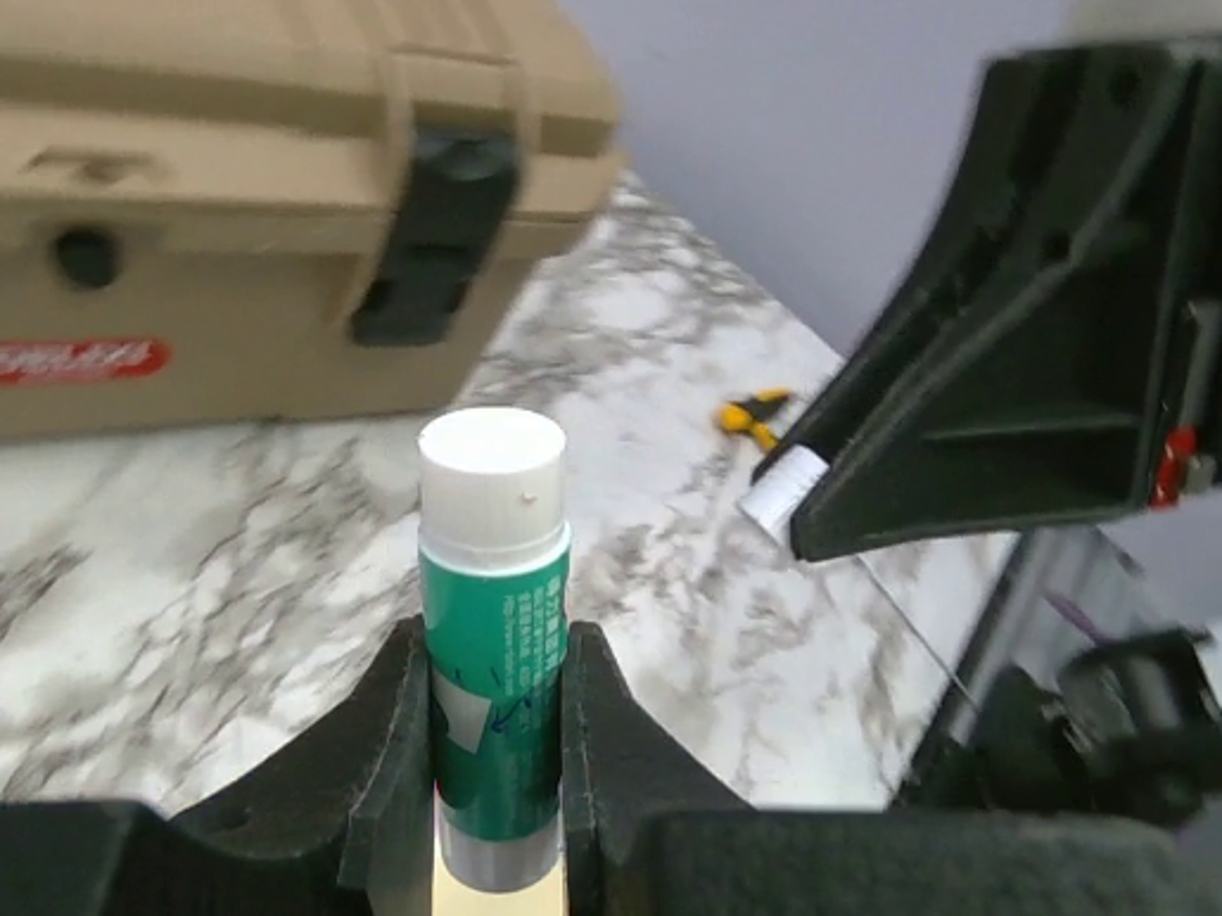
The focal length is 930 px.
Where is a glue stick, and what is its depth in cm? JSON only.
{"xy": [497, 537], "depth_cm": 10.7}
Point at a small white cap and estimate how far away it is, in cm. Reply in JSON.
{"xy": [489, 461], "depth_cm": 10.5}
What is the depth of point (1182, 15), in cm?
19.5
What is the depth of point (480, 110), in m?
0.353
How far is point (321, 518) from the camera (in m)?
0.476
